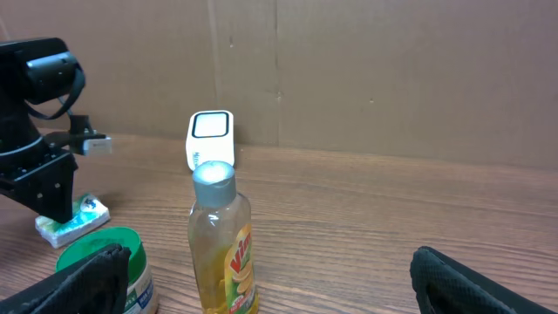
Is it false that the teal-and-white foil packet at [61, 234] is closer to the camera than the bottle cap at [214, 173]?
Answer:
Yes.
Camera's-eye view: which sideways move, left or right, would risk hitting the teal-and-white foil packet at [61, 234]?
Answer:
Left.
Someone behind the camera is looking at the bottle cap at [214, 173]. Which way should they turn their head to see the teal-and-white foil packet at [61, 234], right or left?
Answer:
Left.
